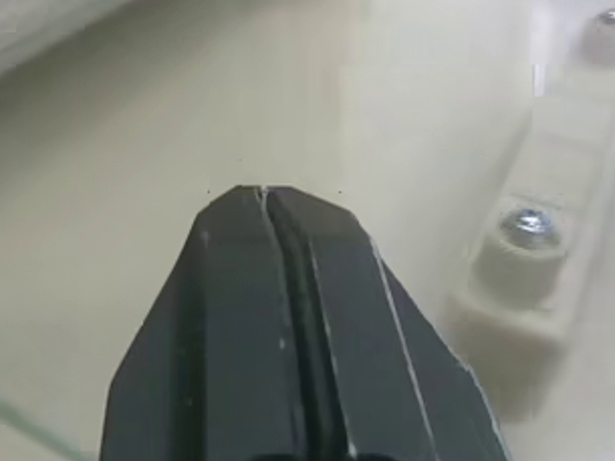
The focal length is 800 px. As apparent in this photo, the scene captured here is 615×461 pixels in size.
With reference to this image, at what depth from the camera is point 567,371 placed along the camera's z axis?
0.563 ft

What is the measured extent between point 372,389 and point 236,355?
0.01 metres

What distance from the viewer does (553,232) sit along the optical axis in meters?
0.18

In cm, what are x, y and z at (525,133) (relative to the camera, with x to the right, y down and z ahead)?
(6.1, -2.8, 23.1)

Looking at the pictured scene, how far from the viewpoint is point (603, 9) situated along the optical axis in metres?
0.31

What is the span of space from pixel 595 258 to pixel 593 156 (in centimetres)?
3.9

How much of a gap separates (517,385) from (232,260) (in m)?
0.11

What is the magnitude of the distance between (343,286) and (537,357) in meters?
0.11

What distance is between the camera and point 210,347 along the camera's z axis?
6.6 cm

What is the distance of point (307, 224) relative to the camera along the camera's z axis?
0.08 m

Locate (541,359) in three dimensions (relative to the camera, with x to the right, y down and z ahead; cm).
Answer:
(4.7, 2.6, 17.2)

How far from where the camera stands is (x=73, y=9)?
0.21 metres

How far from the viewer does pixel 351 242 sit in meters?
0.08

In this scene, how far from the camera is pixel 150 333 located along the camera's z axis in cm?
7.1

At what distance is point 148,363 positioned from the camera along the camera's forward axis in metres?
0.07

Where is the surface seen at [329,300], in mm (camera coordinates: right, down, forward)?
(2, 6, 72)
